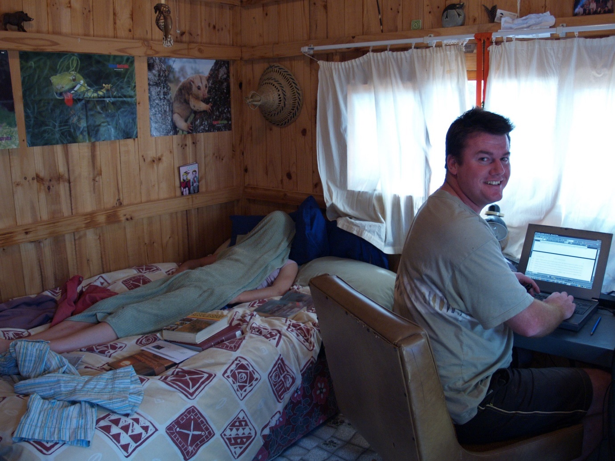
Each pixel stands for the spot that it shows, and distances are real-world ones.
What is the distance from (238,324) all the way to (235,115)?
1865mm

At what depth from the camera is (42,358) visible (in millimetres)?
1886

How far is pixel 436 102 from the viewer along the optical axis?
9.02 ft

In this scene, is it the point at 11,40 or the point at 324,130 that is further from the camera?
the point at 324,130

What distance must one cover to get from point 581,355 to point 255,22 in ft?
9.26

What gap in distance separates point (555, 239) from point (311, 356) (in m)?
1.09

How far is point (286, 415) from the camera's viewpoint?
2.22 metres

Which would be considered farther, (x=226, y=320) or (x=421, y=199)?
(x=421, y=199)

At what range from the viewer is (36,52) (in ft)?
8.78

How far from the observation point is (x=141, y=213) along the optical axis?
10.7 ft

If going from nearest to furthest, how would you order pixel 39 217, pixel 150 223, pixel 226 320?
1. pixel 226 320
2. pixel 39 217
3. pixel 150 223

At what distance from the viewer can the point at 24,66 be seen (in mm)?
2641

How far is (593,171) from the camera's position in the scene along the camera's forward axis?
2416 mm

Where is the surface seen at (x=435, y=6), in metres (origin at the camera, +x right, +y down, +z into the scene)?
(0.65, -1.14, 2.81)

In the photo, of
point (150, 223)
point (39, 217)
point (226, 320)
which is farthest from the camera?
point (150, 223)

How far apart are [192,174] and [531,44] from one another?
2115 millimetres

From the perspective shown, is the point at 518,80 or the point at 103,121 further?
the point at 103,121

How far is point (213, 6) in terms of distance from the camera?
3.56 meters

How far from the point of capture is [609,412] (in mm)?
1585

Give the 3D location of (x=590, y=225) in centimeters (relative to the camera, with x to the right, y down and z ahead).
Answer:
(125, -2, 244)

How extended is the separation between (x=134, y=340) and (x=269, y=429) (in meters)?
0.70

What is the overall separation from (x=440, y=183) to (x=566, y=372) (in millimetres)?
1289

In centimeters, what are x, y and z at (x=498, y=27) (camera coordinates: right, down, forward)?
(89, -94, 256)
